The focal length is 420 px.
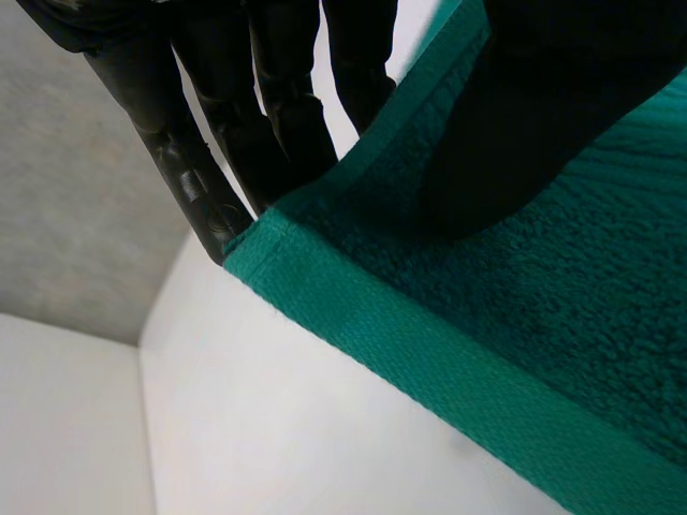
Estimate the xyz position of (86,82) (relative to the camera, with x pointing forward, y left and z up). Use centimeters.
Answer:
(53.7, 33.2, 23.1)

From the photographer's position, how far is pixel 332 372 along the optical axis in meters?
0.243

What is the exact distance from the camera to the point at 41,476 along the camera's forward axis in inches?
14.63

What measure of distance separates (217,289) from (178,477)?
181 millimetres

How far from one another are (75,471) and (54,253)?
1.046 ft

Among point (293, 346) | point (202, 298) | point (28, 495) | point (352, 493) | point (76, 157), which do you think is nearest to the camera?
point (352, 493)

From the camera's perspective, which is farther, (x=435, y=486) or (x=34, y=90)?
(x=34, y=90)

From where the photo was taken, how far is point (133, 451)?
0.446m

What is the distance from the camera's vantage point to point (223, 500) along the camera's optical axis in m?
0.293

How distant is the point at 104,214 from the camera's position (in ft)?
1.947

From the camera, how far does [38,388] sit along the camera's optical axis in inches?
18.31

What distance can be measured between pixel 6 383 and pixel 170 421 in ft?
0.624

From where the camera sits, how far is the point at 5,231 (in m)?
0.547

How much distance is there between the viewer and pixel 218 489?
303mm

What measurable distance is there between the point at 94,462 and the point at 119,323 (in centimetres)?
28.0

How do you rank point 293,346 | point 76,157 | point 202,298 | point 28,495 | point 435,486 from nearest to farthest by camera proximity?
point 435,486
point 293,346
point 28,495
point 202,298
point 76,157

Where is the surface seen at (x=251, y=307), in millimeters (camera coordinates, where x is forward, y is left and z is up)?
(362, 80, -40)

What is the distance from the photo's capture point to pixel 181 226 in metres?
0.645

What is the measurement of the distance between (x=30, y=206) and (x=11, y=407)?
0.872 ft

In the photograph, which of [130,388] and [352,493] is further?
[130,388]

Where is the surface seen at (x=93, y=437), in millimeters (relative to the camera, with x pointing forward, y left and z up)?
(440, 264, -186)

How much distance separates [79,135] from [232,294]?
0.342m
